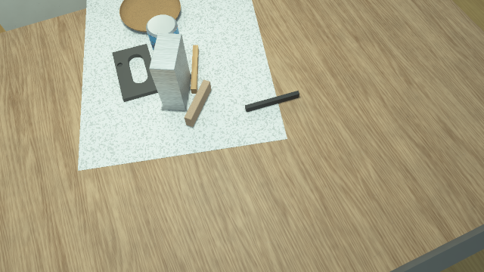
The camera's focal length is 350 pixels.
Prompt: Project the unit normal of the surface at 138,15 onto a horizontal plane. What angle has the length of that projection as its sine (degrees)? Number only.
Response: 0

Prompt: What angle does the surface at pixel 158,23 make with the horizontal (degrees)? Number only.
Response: 0

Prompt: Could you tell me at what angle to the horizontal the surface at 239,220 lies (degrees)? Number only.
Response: 0

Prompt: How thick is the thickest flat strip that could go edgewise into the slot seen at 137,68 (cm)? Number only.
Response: 3.6

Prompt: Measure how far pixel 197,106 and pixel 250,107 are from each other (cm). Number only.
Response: 11.5

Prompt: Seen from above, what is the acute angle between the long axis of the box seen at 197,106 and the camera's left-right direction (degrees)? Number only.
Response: 70

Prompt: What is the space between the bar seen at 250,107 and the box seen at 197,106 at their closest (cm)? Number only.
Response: 9.1

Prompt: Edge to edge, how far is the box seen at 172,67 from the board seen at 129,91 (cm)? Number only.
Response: 1.6

